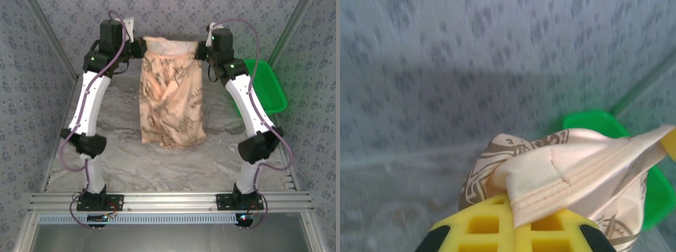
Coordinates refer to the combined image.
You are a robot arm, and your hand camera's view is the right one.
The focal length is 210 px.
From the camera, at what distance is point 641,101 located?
71.7 cm

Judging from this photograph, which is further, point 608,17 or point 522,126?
point 522,126

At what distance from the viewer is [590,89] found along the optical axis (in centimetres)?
63.1

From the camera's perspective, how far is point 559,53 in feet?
1.493

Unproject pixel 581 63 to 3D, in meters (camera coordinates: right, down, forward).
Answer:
(0.176, -0.156, 0.510)

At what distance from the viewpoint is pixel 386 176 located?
1.566ft

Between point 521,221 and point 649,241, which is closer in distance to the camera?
point 521,221

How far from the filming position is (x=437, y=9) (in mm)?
292

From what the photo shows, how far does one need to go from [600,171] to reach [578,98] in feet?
1.954

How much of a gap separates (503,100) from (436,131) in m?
0.189

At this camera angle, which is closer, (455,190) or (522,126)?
(455,190)

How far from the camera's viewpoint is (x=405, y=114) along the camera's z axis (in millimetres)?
434

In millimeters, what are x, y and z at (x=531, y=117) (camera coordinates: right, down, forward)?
(66, -28, 636)

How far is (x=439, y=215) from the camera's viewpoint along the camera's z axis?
1.527 feet

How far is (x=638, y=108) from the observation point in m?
0.727

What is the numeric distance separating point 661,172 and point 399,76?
2.644ft

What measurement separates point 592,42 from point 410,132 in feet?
1.554

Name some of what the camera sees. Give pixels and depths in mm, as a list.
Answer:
- pale stitched hem [571,178]: 82 mm
